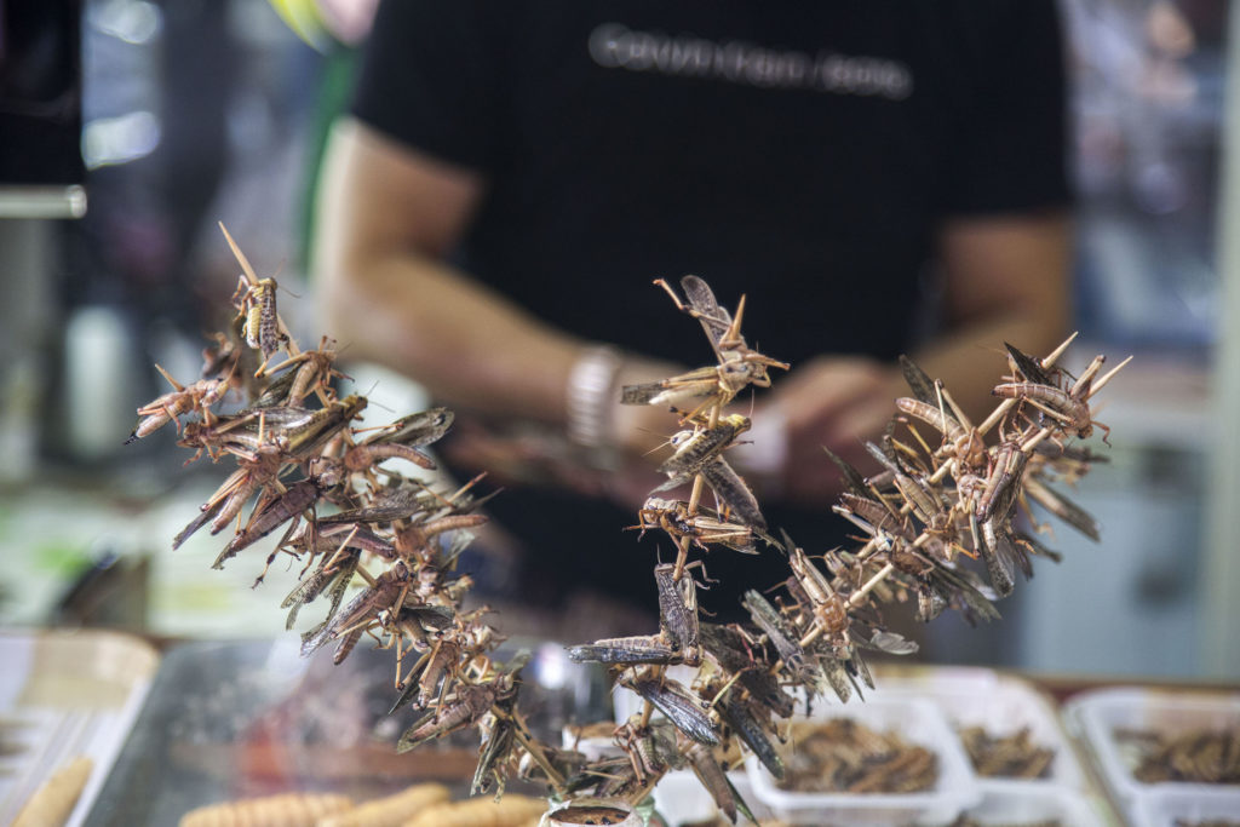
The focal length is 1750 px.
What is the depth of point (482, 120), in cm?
113.9
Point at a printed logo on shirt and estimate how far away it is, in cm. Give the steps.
Position in the image: (747, 62)
Endpoints: (589, 45), (912, 82)
Apparent size = √((912 − 589)² + (82 − 45)²) = 325 px
Real size ≈ 20.9 cm
Distance = focal length × real size / apparent size = 1750 × 20.9 / 325 = 112.5 cm
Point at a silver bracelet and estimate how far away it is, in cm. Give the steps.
Position in the image: (592, 398)
Endpoints: (587, 448), (598, 345)
Apparent size = √((598 − 587)² + (448 − 345)²) = 104 px
Real size ≈ 6.4 cm
Distance = focal length × real size / apparent size = 1750 × 6.4 / 104 = 107.7 cm
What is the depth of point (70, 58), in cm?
78.8
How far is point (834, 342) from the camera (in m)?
1.181
